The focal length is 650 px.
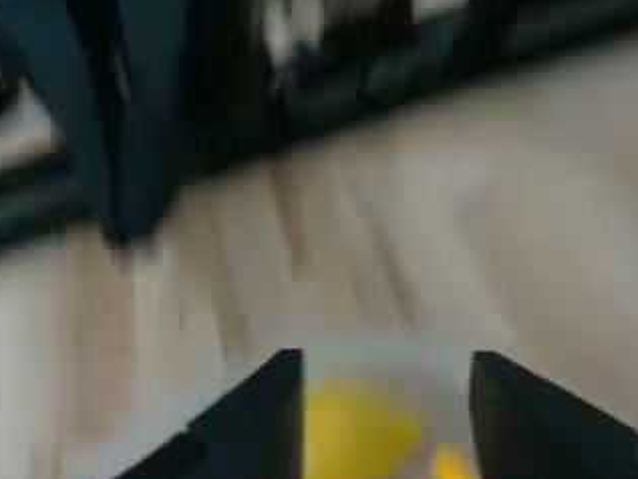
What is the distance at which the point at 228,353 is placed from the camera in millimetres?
363

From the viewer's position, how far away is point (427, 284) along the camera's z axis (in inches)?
14.55

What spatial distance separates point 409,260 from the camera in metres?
0.386

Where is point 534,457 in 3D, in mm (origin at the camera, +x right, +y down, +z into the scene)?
(26, 27, 78)

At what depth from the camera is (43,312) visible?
43.9 cm

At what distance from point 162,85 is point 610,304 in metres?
0.249

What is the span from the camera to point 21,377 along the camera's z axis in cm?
40.3

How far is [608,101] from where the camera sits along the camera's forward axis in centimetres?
43.3

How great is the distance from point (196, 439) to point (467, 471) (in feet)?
0.724

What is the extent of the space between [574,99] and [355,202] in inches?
6.56

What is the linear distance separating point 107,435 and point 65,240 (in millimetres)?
186

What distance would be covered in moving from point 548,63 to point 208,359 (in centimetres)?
32.1

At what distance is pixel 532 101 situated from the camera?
455 mm

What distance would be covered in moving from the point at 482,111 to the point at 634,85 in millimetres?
101

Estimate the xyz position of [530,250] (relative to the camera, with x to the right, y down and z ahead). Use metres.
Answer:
(0.120, 0.007, 0.368)

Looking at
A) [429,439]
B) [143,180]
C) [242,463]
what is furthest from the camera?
[429,439]

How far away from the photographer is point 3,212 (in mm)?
476

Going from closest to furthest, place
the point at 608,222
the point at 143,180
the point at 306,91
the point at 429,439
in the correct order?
the point at 143,180, the point at 429,439, the point at 608,222, the point at 306,91

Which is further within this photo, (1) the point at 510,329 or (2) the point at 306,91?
(2) the point at 306,91

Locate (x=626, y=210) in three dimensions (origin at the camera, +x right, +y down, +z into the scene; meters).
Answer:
(0.176, -0.016, 0.369)

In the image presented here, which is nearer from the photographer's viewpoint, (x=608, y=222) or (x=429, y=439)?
(x=429, y=439)

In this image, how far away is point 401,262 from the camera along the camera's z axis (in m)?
0.388

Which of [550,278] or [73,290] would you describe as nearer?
[550,278]
